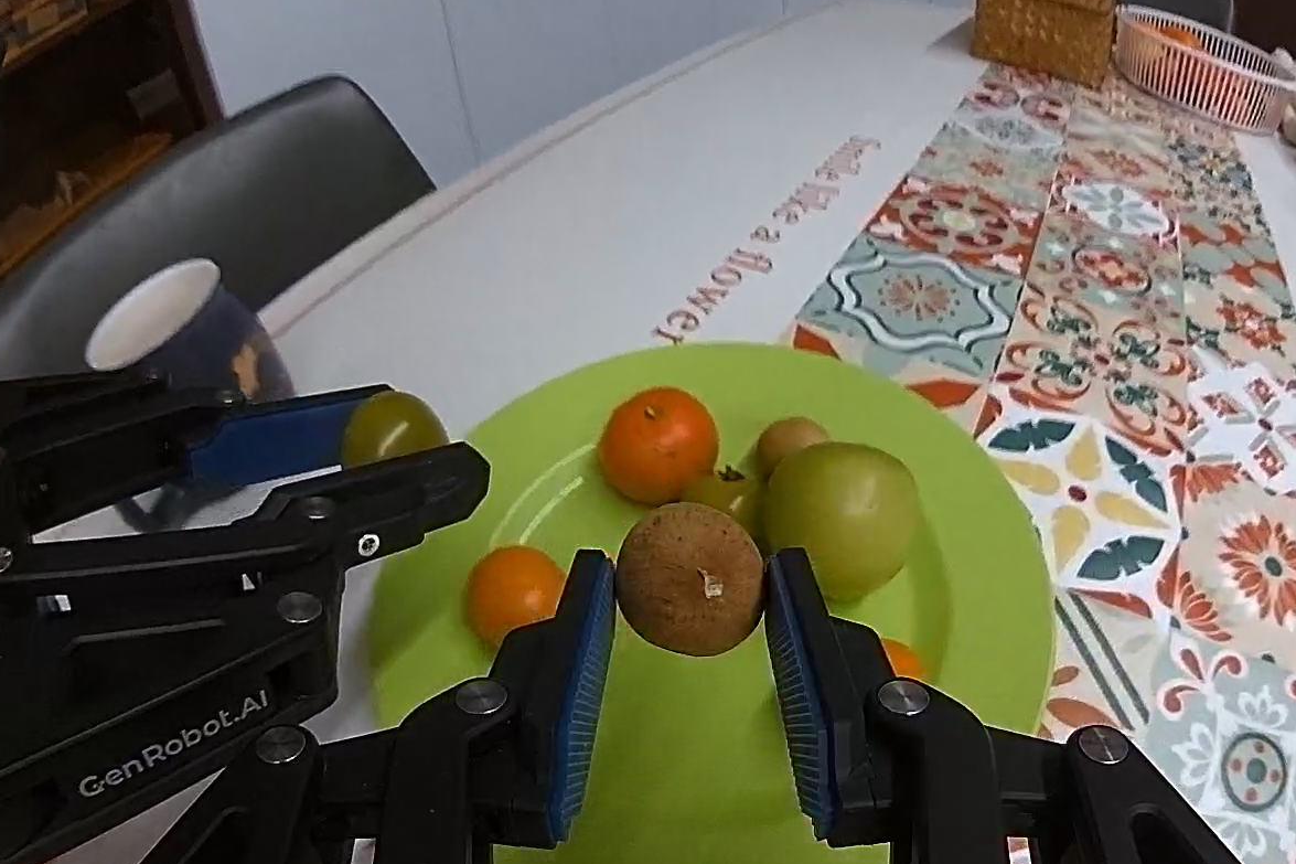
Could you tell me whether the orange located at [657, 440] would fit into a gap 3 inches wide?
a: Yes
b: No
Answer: a
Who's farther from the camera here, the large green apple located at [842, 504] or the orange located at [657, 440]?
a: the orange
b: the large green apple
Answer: a
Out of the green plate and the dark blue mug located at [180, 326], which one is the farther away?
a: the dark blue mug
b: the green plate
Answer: a
